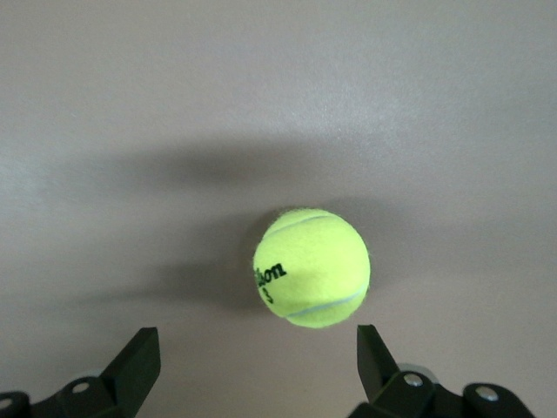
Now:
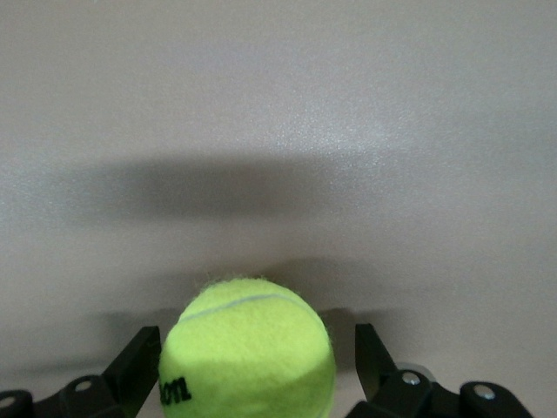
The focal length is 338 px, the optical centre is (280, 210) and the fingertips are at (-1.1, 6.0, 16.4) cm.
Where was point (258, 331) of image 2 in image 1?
[324, 234]
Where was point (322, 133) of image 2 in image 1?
[342, 113]
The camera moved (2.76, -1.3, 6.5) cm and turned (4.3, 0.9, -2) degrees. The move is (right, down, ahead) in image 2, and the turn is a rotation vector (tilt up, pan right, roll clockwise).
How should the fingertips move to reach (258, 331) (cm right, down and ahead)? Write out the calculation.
Match in image 1: (324, 234)
Lens distortion: small
Without the rotation = (324, 234) rotated by (-4.3, -0.9, 2) degrees = (318, 261)
Disparity in y = 261 − 331 = -70 px
Pixels from centre = 261 − 210 = 51 px
Depth = (focal length × move down − pixels from centre × move ahead) ÷ disparity = (338 × (-1.3) − 51 × 6.5) ÷ (-70) = (-439.4 − 331.5) ÷ (-70) = -770.9 ÷ (-70) = 11.0 cm
Right of the camera = (x − centre x) × depth ÷ focal length = (258 − 280) × 11.0 ÷ 338 = -0.7 cm
Down from the camera = (y − centre y) × depth ÷ focal length = (331 − 210) × 11.0 ÷ 338 = 3.9 cm
From the fingertips = (right, down, depth) − fingertips = (-0.7, 3.9, 11.0) − (-1.1, 6.0, 16.4) = (0.4, -2.1, -5.4) cm
Between the fingers? no
